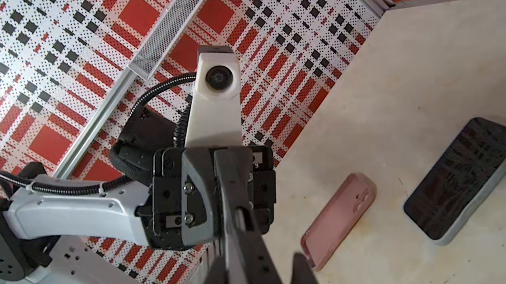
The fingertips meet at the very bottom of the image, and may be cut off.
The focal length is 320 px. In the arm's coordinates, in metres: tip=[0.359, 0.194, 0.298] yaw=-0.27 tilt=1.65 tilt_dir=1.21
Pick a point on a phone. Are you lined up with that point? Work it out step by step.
Phone: pixel (488, 146)
Spot straight below the gripper: (251, 277)
Error right in the image ≈ 0.105 m
Error up in the image ≈ 0.249 m
Image right, in the arm's axes = (cos(yaw), sin(yaw)) = (cos(-0.27), sin(-0.27)) = (0.964, -0.267)
Image up, in the arm's axes = (-sin(yaw), cos(yaw)) = (0.267, 0.964)
Move = error right * image right + error up * image up = 0.105 * (0.964, -0.267) + 0.249 * (0.267, 0.964) = (0.168, 0.212) m
Target = tip + move = (0.359, 0.194) + (0.168, 0.212) = (0.527, 0.406) m
Length of the move = sqrt(0.168^2 + 0.212^2) = 0.270 m
Lined up (within 0.02 m)? 0.270 >= 0.02, so no
